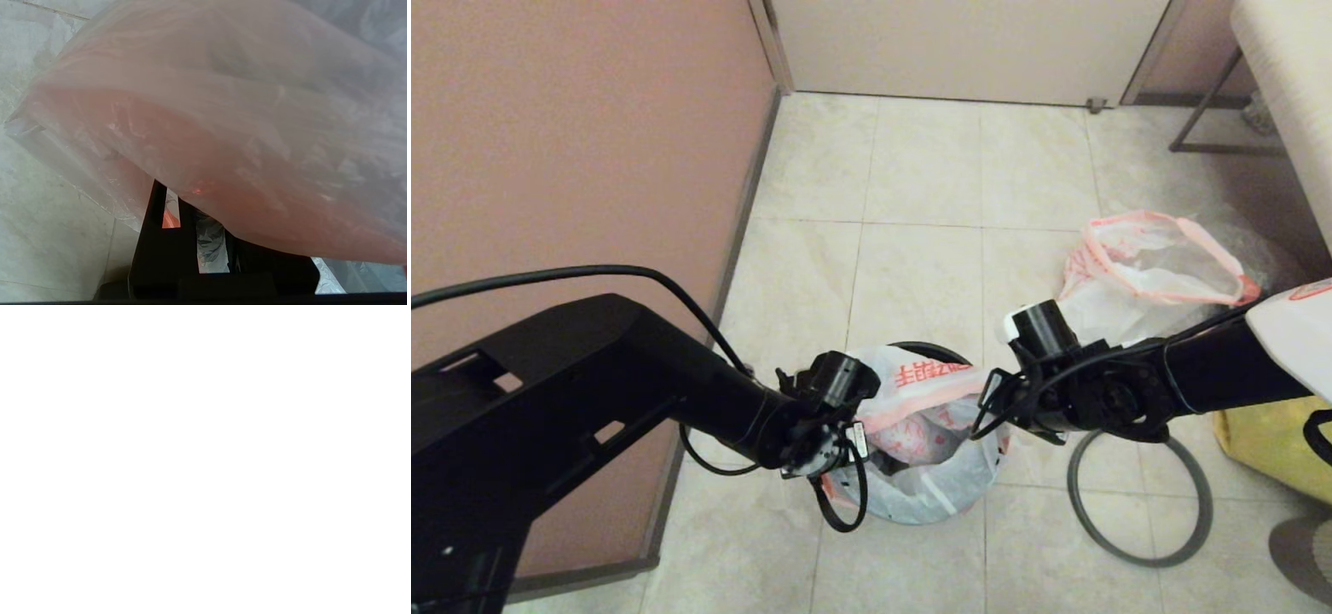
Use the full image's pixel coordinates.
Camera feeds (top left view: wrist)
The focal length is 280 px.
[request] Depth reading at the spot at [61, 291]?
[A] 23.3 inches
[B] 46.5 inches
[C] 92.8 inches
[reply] A
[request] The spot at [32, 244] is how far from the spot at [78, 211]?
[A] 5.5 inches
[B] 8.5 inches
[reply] A
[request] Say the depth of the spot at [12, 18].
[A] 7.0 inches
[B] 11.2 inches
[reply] B
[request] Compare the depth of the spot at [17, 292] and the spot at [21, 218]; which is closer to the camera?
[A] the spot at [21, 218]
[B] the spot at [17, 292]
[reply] A
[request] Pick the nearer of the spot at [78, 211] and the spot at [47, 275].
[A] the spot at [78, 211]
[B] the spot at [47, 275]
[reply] A
